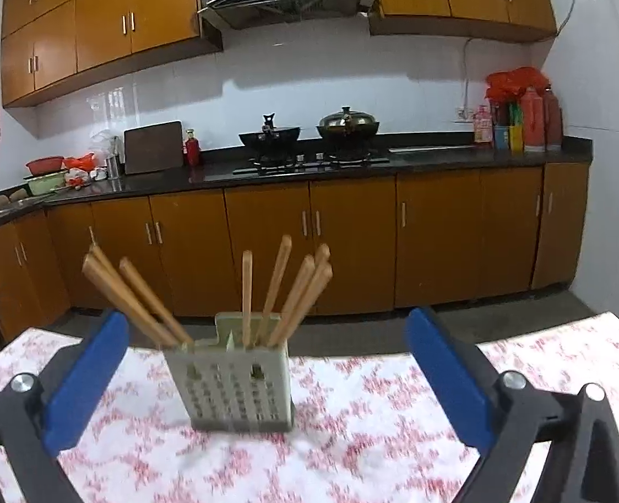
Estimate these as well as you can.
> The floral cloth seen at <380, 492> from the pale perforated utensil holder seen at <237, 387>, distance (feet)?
about 0.6 ft
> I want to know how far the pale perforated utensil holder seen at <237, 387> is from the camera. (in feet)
about 1.1 ft
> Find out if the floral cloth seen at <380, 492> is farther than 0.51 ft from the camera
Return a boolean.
true
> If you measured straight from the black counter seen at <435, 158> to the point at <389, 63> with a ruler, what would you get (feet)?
about 2.3 ft
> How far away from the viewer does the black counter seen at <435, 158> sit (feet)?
about 4.7 ft
